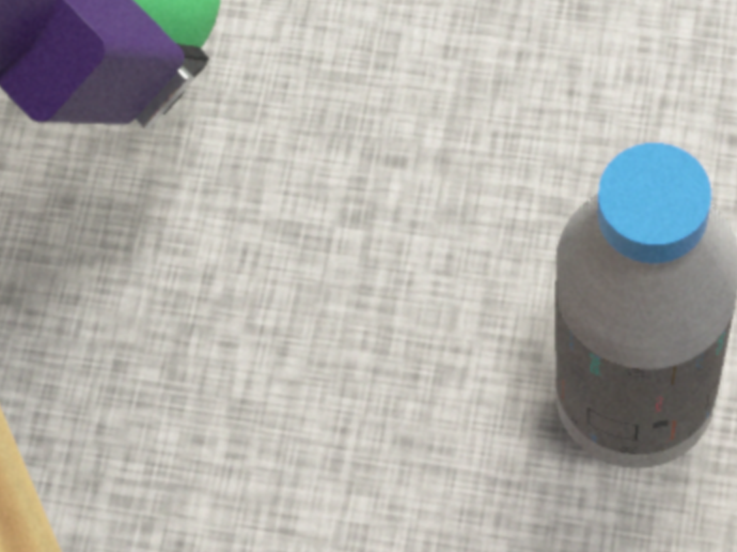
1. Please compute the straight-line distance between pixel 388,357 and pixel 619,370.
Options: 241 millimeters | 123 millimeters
123 millimeters
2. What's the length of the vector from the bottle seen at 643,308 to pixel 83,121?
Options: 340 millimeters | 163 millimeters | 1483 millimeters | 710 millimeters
163 millimeters
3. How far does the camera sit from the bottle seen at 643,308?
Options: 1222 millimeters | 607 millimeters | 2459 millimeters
607 millimeters
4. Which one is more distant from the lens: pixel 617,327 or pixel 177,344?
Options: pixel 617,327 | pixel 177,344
pixel 177,344
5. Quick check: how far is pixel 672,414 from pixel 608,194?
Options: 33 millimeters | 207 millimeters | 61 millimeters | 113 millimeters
113 millimeters
